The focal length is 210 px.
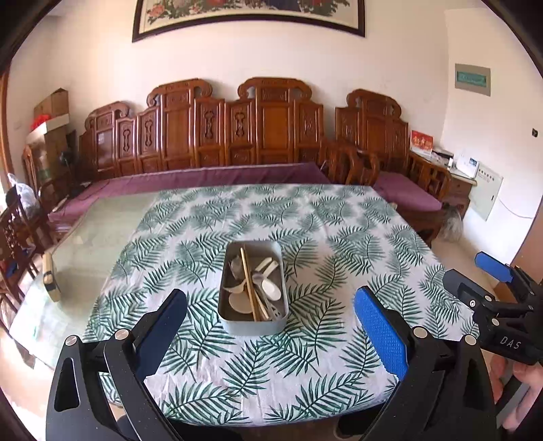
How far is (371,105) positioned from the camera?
1282mm

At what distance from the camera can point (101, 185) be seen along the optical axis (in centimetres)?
121.0

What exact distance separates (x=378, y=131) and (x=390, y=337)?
5.722ft

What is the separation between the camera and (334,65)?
1.146 m

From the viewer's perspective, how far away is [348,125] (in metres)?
1.363

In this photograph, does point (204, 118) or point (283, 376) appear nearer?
point (283, 376)

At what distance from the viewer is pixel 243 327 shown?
0.321 m

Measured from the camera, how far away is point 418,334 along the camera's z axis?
0.213ft

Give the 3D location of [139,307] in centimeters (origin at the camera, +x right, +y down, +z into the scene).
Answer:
(-28.4, 16.5, 36.5)

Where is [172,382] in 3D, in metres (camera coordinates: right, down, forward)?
(-0.164, 0.253, 0.250)

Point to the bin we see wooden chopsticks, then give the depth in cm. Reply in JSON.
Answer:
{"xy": [249, 288], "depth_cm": 39.6}

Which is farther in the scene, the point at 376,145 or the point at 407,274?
the point at 376,145

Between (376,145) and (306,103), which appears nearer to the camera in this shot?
(306,103)

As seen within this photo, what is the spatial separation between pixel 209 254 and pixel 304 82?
1.383 m

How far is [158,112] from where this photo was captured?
119.9cm

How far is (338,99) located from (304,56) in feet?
1.393

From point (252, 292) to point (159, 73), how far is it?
1.665 m

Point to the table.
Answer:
[85, 244]

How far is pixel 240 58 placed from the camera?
1.095 metres
